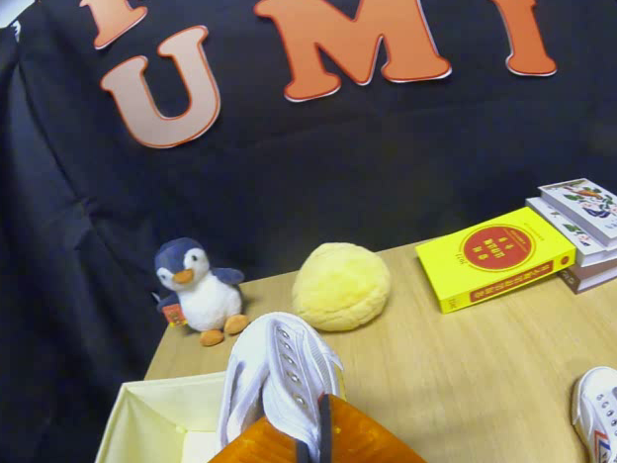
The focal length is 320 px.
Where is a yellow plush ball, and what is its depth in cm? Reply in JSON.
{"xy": [344, 274], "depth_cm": 47.8}
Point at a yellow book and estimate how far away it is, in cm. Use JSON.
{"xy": [511, 249], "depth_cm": 47.4}
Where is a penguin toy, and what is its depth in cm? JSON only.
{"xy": [208, 294], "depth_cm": 56.0}
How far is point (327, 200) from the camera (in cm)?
71.9
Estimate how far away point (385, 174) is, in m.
0.667
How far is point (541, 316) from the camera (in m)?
0.398
